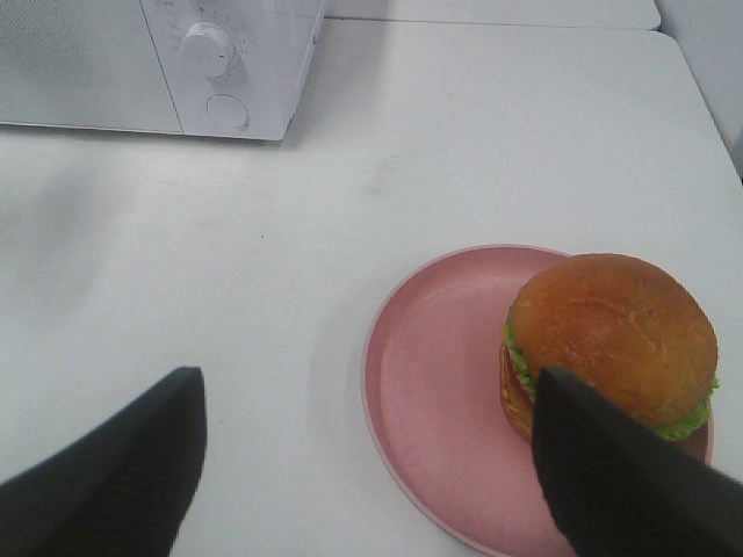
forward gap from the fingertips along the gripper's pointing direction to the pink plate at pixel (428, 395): 211 mm
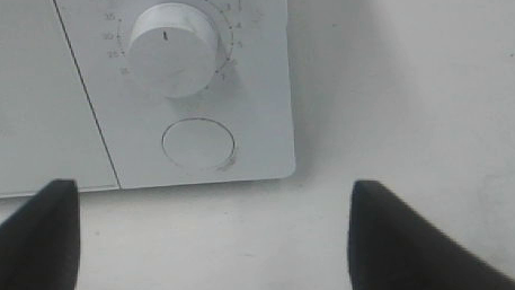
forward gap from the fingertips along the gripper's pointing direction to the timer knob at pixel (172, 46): 108 mm
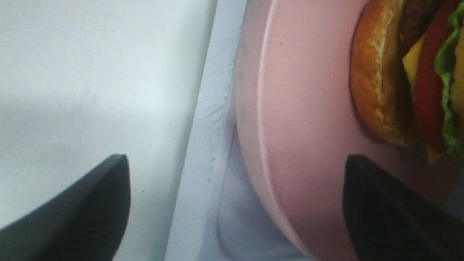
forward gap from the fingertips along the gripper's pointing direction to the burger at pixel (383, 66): 83 mm
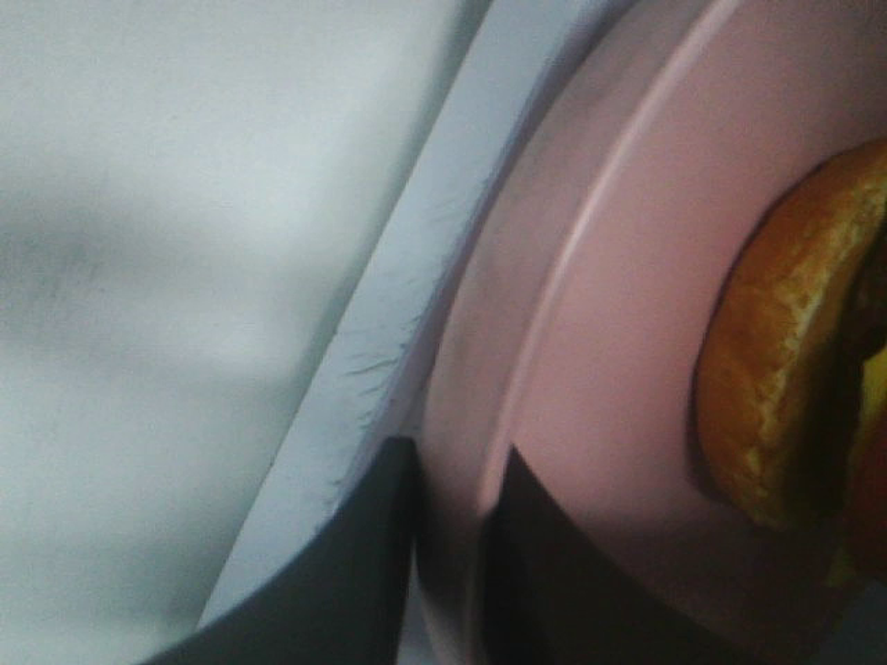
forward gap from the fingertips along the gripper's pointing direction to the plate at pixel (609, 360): 32 mm
